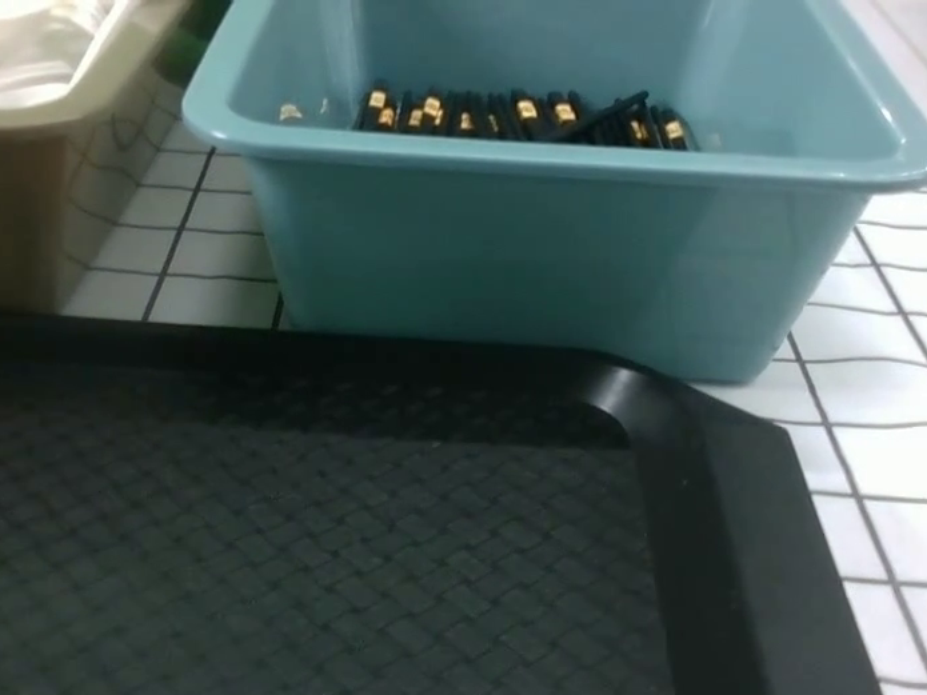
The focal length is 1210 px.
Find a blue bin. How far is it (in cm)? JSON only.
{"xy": [531, 252], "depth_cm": 40.1}
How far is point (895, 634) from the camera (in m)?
0.343
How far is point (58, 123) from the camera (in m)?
0.371
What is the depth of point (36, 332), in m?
0.425
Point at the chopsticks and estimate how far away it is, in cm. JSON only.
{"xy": [518, 112], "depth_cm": 62.5}
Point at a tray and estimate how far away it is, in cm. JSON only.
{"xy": [731, 532], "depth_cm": 33.4}
